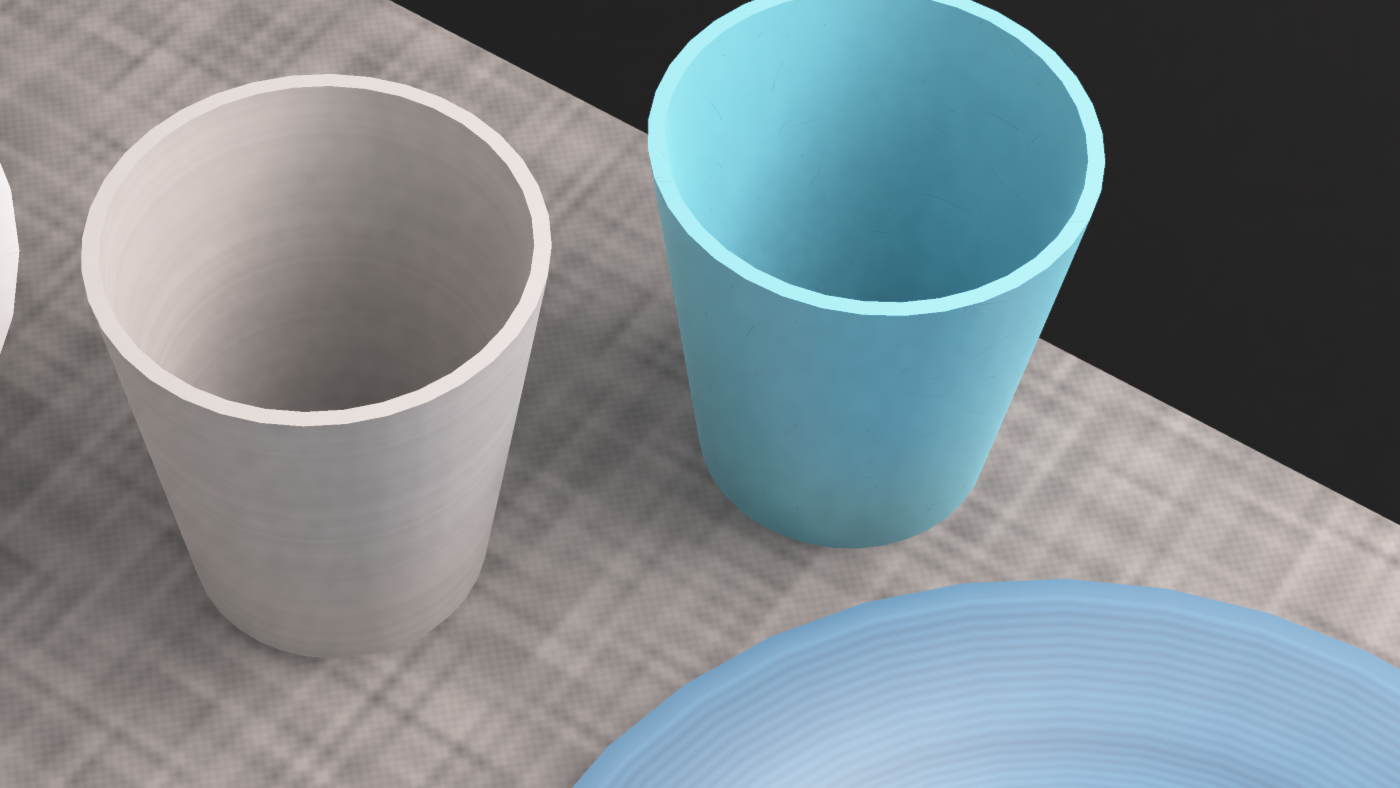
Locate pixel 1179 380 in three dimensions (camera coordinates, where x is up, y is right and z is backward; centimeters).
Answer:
(0.5, 17.9, -122.5)

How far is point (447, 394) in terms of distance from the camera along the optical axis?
0.548 m

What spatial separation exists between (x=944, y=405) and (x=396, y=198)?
10.8 cm

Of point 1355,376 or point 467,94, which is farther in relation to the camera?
point 1355,376

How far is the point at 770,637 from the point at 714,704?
0.018m

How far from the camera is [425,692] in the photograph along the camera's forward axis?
24.09 inches

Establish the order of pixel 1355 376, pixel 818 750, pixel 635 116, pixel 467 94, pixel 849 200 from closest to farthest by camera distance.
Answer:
pixel 818 750, pixel 849 200, pixel 467 94, pixel 1355 376, pixel 635 116

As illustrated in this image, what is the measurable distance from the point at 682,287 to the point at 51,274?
15.1 centimetres

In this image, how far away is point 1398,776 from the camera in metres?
0.592

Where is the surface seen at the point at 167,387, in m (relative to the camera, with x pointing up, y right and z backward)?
(0.001, -0.088, -0.545)

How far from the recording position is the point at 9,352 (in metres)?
0.659

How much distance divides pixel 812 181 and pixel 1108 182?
54.9cm

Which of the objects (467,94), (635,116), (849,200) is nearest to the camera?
(849,200)

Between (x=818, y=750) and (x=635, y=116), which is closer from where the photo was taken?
(x=818, y=750)

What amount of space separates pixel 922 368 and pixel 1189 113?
57.1 centimetres

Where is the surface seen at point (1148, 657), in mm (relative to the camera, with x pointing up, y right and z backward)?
(-49, 83, -605)

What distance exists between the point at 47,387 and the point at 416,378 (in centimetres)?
7.8

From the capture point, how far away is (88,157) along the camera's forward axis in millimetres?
693

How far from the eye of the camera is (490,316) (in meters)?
0.604

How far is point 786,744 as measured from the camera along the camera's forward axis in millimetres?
592

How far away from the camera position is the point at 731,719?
59.2cm

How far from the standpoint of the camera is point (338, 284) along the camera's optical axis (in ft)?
2.040
